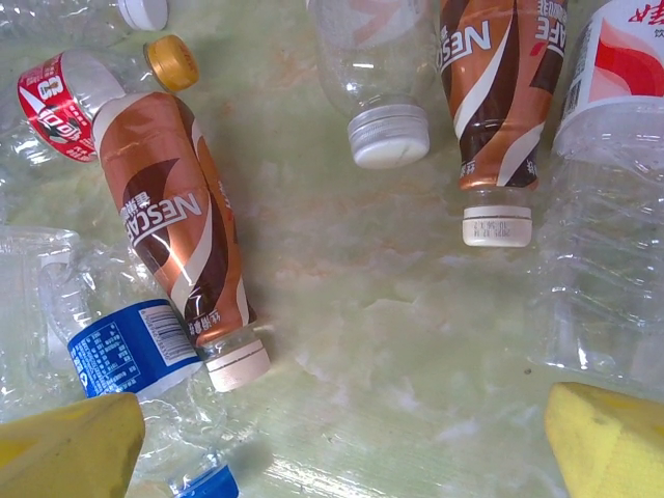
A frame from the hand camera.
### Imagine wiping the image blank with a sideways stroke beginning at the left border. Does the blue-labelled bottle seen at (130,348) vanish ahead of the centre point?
Yes.

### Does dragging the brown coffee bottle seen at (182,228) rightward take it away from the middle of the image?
No.

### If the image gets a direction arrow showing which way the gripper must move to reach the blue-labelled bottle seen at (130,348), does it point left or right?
Left.

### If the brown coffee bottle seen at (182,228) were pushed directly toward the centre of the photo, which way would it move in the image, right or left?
Right.

